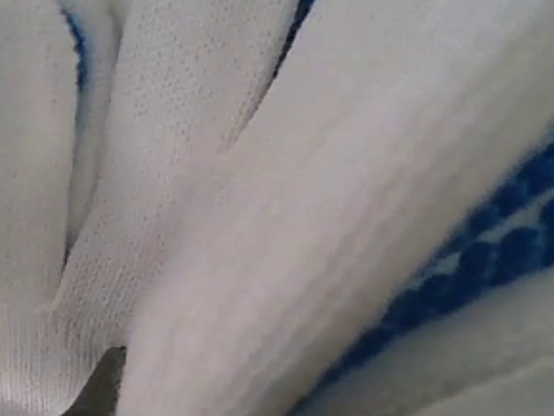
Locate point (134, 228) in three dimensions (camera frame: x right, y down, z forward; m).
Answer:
(-0.025, 0.003, 0.128)

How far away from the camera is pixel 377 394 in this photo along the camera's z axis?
0.08m

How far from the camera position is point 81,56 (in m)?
0.13

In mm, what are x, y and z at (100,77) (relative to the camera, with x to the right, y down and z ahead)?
(-30, -22, 127)

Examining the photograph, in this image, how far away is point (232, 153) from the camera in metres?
0.12

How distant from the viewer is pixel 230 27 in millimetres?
116

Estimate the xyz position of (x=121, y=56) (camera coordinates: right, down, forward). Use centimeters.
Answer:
(-2.6, -2.5, 12.4)

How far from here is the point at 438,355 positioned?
84 millimetres

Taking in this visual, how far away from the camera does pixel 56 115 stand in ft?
0.42

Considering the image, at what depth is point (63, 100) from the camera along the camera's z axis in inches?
4.98

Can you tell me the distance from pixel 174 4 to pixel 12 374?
0.253 feet

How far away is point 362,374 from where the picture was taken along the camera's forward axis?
0.275 feet

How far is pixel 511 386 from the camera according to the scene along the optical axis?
128 millimetres
